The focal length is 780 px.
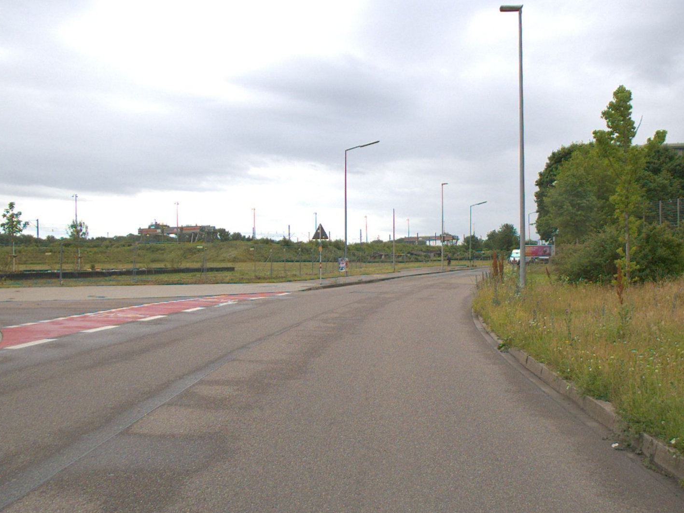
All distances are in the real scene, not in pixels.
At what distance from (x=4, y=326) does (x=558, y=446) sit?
13070 mm

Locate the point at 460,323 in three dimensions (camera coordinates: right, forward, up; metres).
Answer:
(2.48, 16.30, -1.35)

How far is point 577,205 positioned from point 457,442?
49.4m

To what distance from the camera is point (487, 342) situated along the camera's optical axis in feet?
42.3

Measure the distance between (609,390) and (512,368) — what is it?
102 inches

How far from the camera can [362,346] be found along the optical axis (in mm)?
12313

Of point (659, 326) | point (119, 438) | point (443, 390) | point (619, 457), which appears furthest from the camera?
point (659, 326)

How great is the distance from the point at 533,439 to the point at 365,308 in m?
14.4

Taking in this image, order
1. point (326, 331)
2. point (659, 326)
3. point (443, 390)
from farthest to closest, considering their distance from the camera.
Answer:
point (326, 331) > point (659, 326) > point (443, 390)

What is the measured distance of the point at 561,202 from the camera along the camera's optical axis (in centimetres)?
5255

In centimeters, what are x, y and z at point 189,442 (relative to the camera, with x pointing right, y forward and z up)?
(-117, 602, -136)

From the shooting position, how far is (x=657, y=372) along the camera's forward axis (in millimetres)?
6707

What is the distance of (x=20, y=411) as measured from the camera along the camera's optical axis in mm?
7326

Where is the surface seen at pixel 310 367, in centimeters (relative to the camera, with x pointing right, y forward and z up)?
(-40, 994, -135)

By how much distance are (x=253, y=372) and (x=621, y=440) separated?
477 centimetres

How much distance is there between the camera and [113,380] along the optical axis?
29.6 ft

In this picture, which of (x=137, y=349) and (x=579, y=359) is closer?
(x=579, y=359)

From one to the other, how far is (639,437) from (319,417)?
2.73 metres

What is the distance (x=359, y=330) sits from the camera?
14936 mm

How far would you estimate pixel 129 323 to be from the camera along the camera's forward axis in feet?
53.3

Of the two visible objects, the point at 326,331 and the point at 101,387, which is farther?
the point at 326,331

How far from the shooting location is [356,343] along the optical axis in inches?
501

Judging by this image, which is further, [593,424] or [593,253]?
[593,253]
